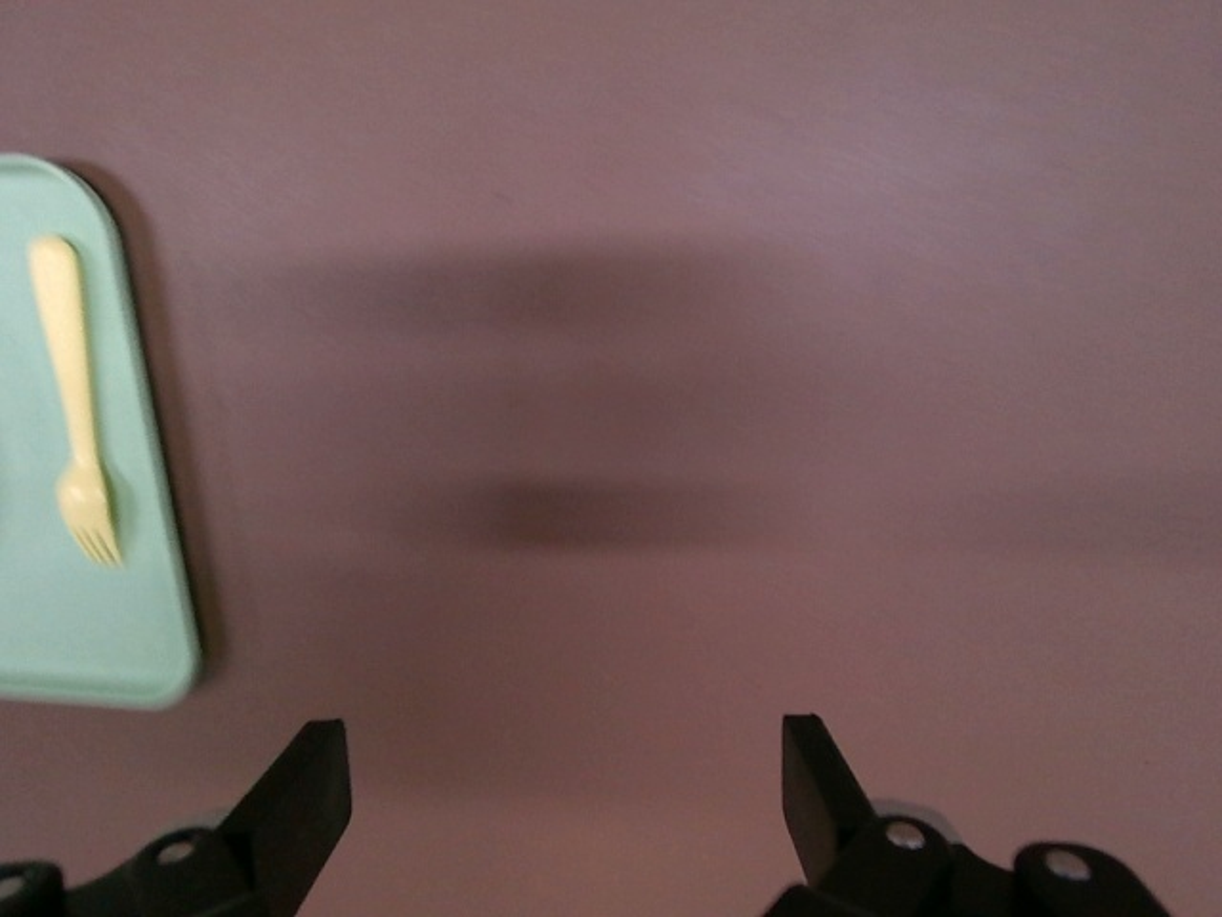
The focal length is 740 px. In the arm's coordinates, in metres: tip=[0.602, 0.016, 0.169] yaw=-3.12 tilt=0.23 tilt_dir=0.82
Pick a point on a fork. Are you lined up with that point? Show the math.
Fork: pixel (83, 495)
Going straight down, the gripper lands at: (649, 492)
Error right in the picture ≈ -0.276 m
Error up in the picture ≈ -0.010 m
Picture right, in the arm's axes = (cos(yaw), sin(yaw)) = (cos(-3.12), sin(-3.12)) = (-1.000, -0.022)
Picture up, in the arm's axes = (-sin(yaw), cos(yaw)) = (0.022, -1.000)
Move = error right * picture right + error up * picture up = -0.276 * (-1.000, -0.022) + (-0.010) * (0.022, -1.000) = (0.276, 0.016) m
Goal = tip + move = (0.602, 0.016) + (0.276, 0.016) = (0.878, 0.032) m
Length of the move = sqrt(0.276^2 + 0.016^2) = 0.276 m
Lined up (within 0.02 m)? 0.276 >= 0.02, so no
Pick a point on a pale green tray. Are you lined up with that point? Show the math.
Pale green tray: pixel (90, 635)
Going straight down, the gripper lands at: (649, 492)
Error right in the picture ≈ -0.295 m
Error up in the picture ≈ -0.091 m
Picture right, in the arm's axes = (cos(yaw), sin(yaw)) = (cos(-3.12), sin(-3.12)) = (-1.000, -0.022)
Picture up, in the arm's axes = (-sin(yaw), cos(yaw)) = (0.022, -1.000)
Move = error right * picture right + error up * picture up = -0.295 * (-1.000, -0.022) + (-0.091) * (0.022, -1.000) = (0.293, 0.097) m
Goal = tip + move = (0.602, 0.016) + (0.293, 0.097) = (0.895, 0.113) m
Length of the move = sqrt(0.293^2 + 0.097^2) = 0.309 m
Lined up (within 0.02 m)? 0.309 >= 0.02, so no
